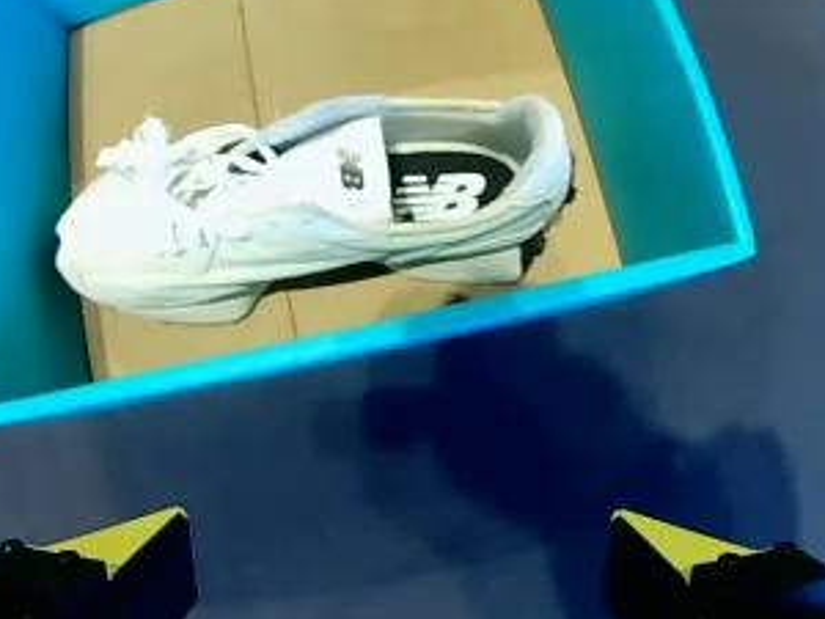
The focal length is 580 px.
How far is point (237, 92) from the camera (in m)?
0.36
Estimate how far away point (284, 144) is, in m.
0.26
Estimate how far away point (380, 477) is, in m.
0.34
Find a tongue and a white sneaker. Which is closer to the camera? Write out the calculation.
Tongue: pixel (336, 171), depth ≈ 25.3 cm
White sneaker: pixel (433, 191), depth ≈ 31.1 cm
Depths: 25.3 < 31.1
Answer: tongue
